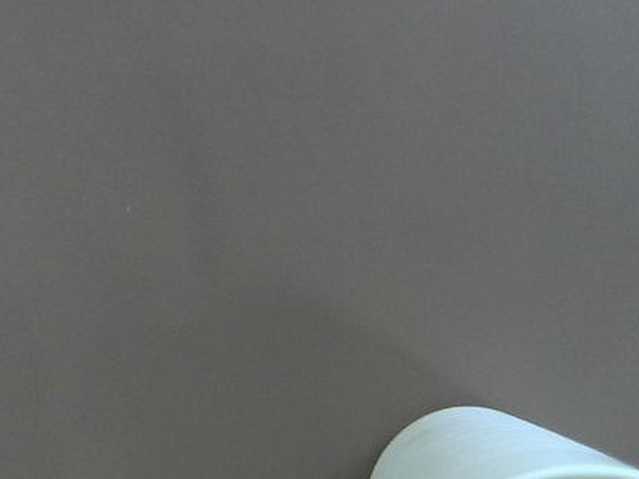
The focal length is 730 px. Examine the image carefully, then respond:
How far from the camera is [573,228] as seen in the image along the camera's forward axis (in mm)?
211

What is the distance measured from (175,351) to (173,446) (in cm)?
2.7

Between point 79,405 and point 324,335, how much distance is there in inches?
2.80

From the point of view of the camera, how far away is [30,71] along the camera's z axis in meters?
0.20

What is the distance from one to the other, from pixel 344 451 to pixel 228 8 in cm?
12.9

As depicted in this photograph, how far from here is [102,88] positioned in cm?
20.2

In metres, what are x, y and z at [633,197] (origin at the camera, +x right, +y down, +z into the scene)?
(0.091, -0.012, 0.211)

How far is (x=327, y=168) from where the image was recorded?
206 millimetres

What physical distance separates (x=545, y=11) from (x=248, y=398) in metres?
0.14

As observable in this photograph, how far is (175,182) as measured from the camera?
20.4 cm

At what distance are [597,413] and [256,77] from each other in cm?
13.8

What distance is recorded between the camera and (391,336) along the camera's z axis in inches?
8.21

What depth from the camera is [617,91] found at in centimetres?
21.0

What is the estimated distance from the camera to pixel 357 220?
0.21m

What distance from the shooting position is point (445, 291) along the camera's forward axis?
0.21m

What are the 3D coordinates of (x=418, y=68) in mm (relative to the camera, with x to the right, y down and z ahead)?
(28, -49, 207)

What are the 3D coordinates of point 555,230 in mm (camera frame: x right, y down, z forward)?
(68, -3, 210)

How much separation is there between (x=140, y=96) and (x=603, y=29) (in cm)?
13.3
